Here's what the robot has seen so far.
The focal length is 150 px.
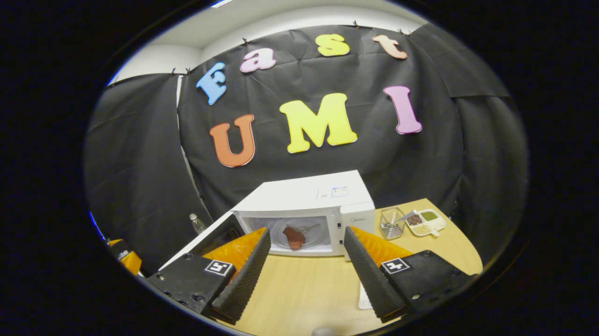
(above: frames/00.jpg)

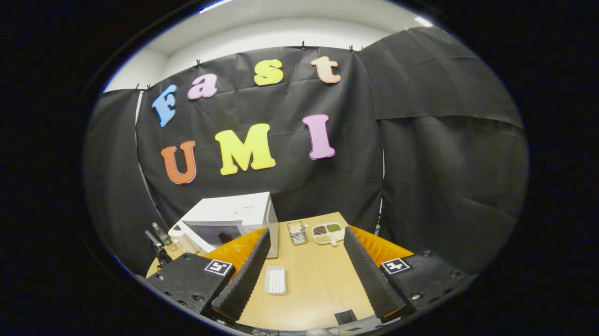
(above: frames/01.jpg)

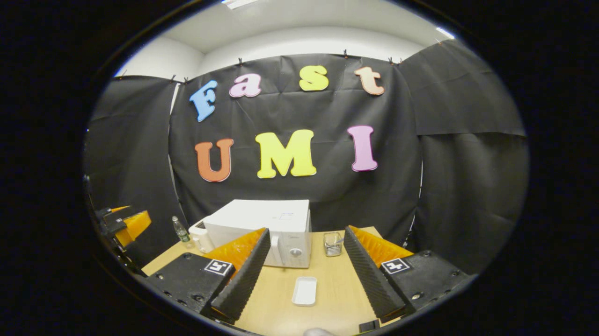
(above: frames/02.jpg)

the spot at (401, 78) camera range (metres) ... 0.701
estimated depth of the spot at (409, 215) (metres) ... 0.853
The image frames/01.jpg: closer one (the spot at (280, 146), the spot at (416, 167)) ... spot at (416, 167)
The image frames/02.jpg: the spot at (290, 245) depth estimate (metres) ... 0.458
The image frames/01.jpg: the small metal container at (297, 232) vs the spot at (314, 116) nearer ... small metal container at (297, 232)
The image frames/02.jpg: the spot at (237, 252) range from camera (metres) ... 0.092
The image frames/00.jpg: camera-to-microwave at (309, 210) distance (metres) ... 0.376
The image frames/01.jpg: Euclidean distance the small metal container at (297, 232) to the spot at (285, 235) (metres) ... 0.081
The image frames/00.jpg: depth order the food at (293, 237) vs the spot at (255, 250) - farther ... food at (293, 237)
